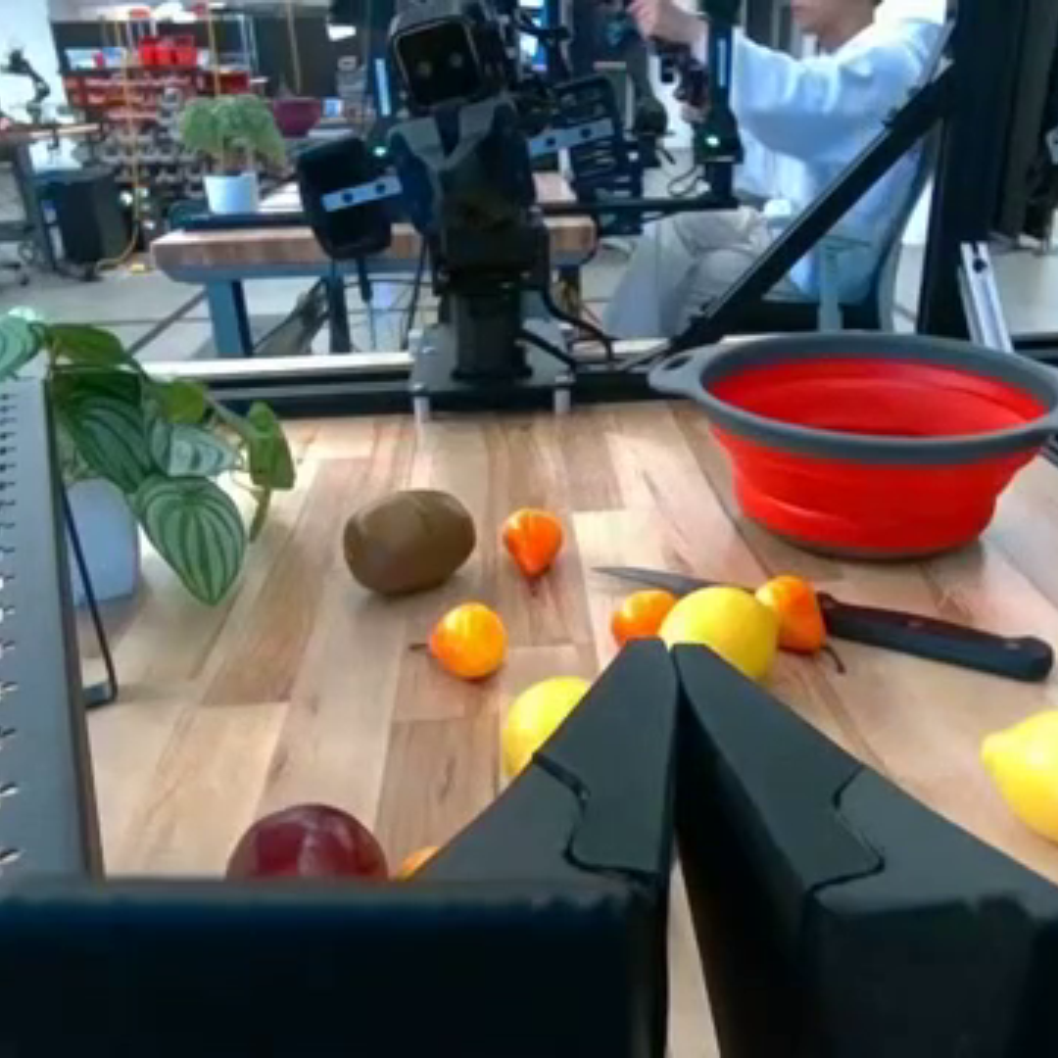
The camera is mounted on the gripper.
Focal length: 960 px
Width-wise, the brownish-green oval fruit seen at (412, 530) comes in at 6.9cm.
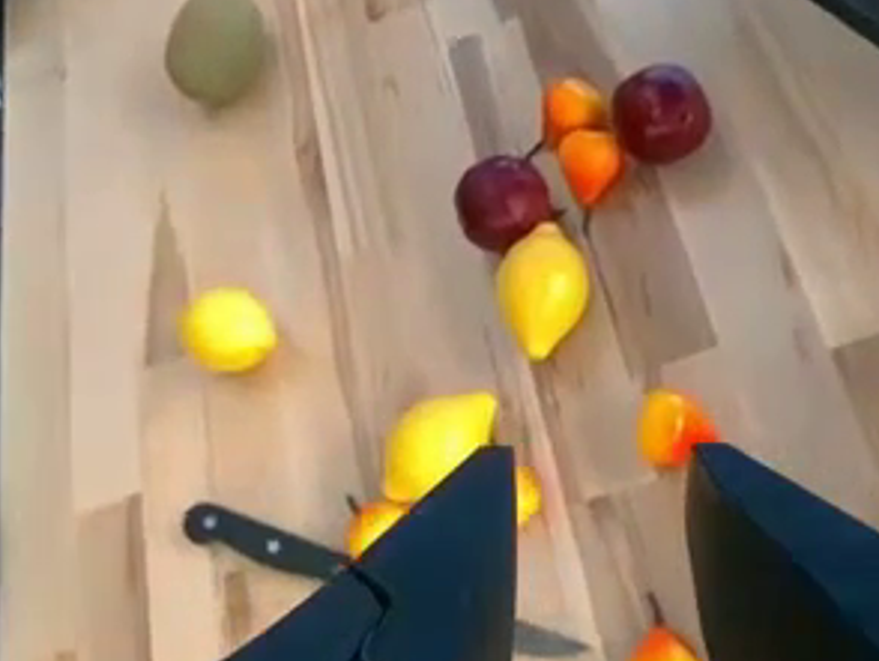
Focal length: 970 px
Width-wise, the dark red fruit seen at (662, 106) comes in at 4.4cm.
